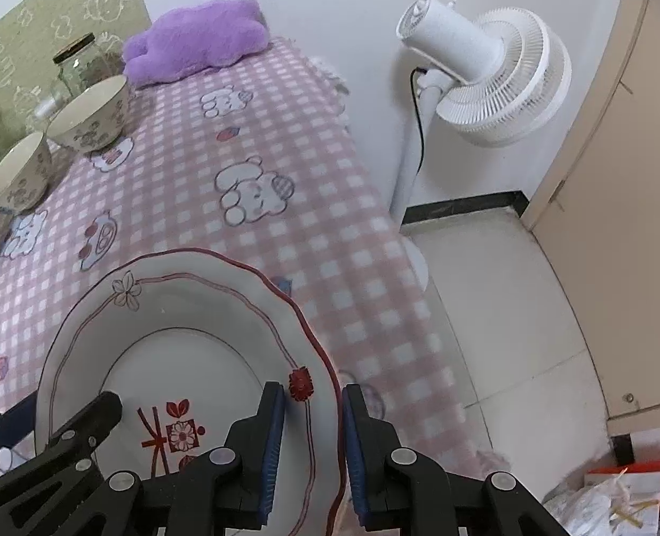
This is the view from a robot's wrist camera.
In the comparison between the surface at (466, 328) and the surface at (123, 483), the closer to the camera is the surface at (123, 483).
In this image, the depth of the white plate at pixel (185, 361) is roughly 140 millimeters.
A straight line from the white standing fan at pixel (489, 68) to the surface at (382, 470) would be 554 millimeters long.
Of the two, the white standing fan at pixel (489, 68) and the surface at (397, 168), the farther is the surface at (397, 168).
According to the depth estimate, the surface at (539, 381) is 861 millimeters from the camera.
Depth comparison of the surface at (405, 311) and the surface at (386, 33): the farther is the surface at (386, 33).
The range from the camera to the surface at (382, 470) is 71 millimeters.
